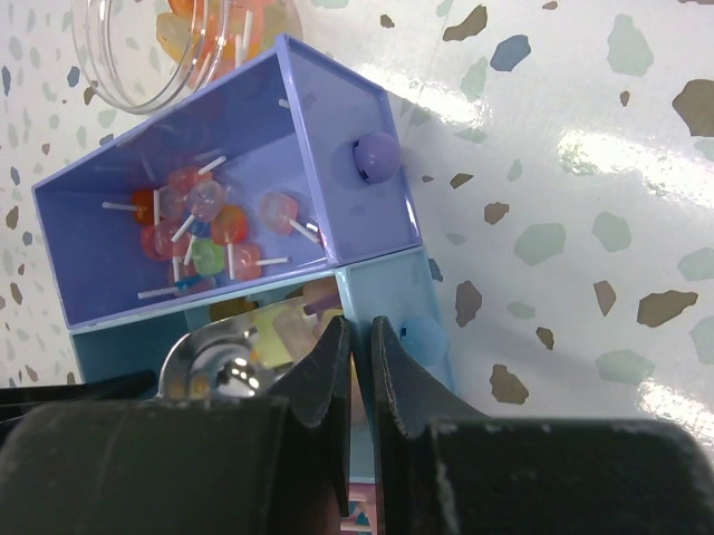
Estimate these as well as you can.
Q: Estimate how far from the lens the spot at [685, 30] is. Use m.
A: 0.15 m
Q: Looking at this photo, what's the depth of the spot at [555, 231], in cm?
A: 18 cm
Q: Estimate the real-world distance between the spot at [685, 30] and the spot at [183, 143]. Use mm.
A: 204 mm
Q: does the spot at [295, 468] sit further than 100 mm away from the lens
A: No
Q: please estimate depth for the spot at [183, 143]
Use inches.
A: 8 in
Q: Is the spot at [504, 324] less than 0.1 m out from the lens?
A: No
